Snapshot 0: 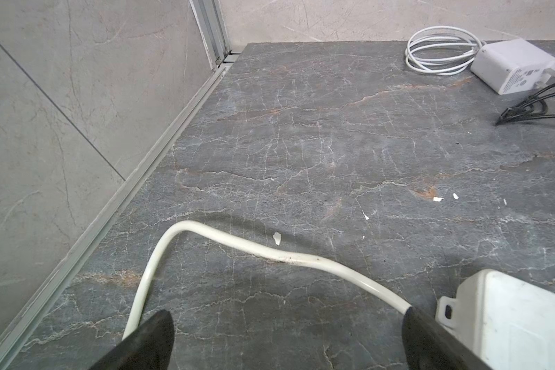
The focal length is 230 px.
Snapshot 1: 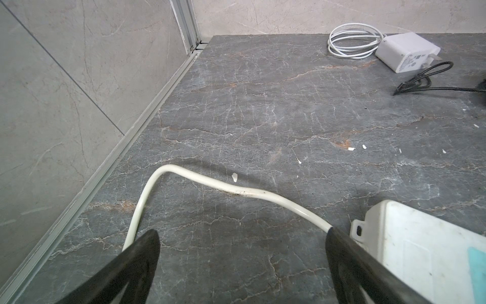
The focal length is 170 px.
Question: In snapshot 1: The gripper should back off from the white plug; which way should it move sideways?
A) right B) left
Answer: B

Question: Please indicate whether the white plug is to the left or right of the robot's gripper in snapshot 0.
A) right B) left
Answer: A

